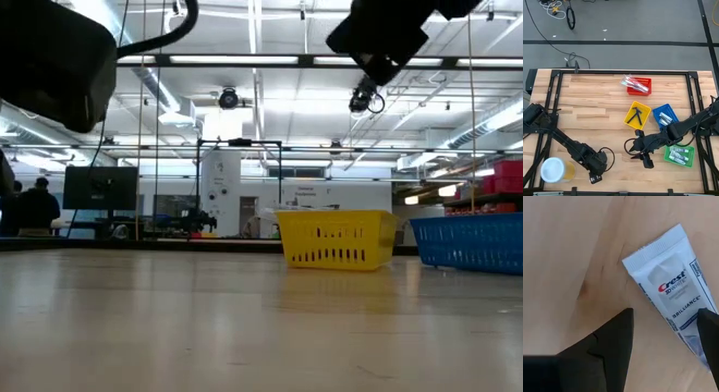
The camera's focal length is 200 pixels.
The small white toothpaste tube located at x=673, y=292: does the gripper go up or down in its camera picture to point straight at it? Tell me briefly. Up, in the image.
